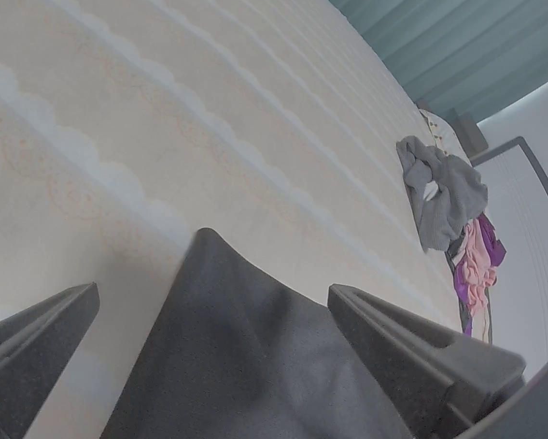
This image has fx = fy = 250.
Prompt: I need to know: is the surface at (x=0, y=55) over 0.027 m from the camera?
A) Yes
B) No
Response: A

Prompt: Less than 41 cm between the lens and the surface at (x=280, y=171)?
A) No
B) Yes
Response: B

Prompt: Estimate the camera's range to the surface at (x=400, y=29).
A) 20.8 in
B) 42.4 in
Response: B

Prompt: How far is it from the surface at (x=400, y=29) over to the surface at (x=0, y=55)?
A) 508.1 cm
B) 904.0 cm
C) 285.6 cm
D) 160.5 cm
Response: D

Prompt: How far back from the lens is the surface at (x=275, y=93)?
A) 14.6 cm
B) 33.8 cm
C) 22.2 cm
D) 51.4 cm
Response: C

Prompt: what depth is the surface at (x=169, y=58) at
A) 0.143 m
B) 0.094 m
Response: A

